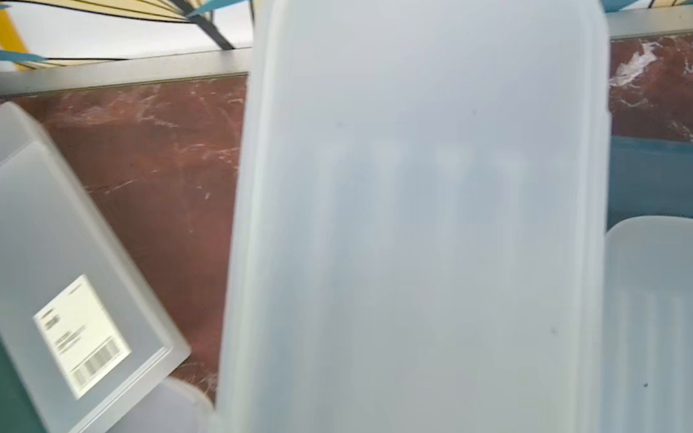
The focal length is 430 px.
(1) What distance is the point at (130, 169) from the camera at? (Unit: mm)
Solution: 321 mm
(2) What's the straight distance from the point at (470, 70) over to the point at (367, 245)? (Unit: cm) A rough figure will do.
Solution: 5 cm
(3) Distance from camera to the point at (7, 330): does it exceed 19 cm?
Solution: yep
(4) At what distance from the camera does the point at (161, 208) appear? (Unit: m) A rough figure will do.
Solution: 0.31 m
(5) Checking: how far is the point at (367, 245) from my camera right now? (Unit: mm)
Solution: 101 mm
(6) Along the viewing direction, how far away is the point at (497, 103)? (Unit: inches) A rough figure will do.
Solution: 4 in
